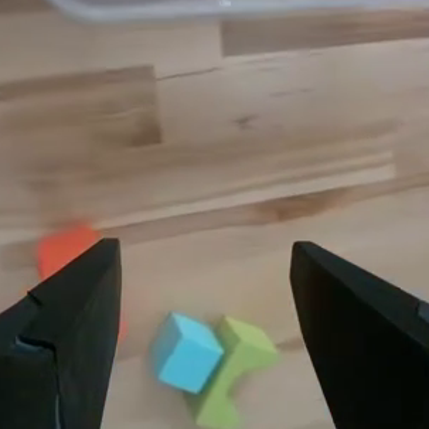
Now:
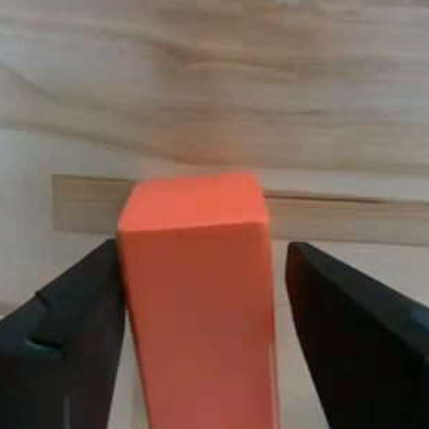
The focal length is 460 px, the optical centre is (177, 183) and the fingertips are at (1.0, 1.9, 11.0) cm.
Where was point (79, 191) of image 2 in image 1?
[12, 250]
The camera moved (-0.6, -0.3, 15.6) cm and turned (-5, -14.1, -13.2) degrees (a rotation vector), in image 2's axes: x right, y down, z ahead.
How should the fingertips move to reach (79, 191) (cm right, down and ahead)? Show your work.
In image 1: (12, 250)
Lens distortion: small
Without the rotation = (12, 250) rotated by (5, 14.1, 13.2) degrees = (126, 183)
Shift in x = 126 − 79 = 47 px
Pixels from centre = 126 − 177 = -51 px
Depth = (focal length × move right − pixels from centre × move ahead) / shift = (460 × (-0.6) − (-51) × 15.6) / 47 = (-276 − (-795.6)) / 47 = 519.6 / 47 = 11.1 cm
Right of the camera = (x − centre x) × depth / focal length = (79 − 177) × 11.1 / 460 = -2.4 cm
Down from the camera = (y − centre y) × depth / focal length = (191 − 183) × 11.1 / 460 = 0.2 cm
Offset = (right, down, depth) − fingertips = (-2.4, 0.2, 11.1) − (1.0, 1.9, 11.0) = (-3.4, -1.7, 0.1) cm
Would the fingertips close on that exact spot? maybe
